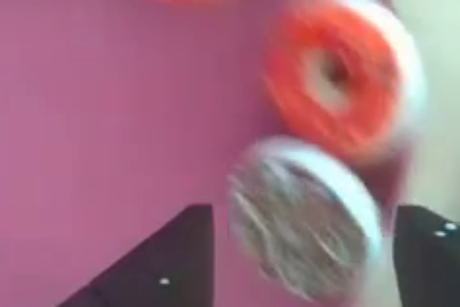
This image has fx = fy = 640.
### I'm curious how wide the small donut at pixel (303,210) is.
about 4.6 cm

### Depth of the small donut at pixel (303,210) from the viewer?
about 17.6 cm

